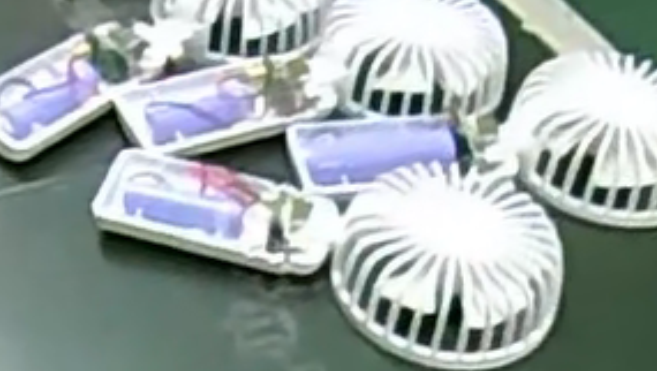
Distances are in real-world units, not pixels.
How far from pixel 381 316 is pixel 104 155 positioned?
14.6 centimetres

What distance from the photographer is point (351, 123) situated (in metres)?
0.645

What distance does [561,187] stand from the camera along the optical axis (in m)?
0.628

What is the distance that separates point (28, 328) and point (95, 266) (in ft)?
0.125

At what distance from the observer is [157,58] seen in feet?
2.178

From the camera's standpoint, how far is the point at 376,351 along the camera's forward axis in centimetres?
56.2

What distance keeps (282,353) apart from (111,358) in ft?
0.216

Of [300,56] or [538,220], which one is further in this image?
[300,56]

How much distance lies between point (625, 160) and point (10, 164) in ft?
0.860

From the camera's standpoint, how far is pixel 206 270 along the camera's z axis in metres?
0.581

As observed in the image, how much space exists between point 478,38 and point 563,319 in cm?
15.4

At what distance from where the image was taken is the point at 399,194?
0.575 metres

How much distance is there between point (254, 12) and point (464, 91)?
105 millimetres

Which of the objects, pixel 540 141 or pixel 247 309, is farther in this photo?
pixel 540 141

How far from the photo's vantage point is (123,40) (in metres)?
0.662

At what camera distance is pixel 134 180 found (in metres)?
0.599

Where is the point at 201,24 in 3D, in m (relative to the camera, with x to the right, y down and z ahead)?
(-0.060, -0.076, 0.679)

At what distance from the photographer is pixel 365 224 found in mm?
576

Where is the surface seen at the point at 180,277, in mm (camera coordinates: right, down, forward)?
(-59, 37, 581)

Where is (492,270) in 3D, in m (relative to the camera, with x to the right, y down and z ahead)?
(0.062, 0.032, 0.563)
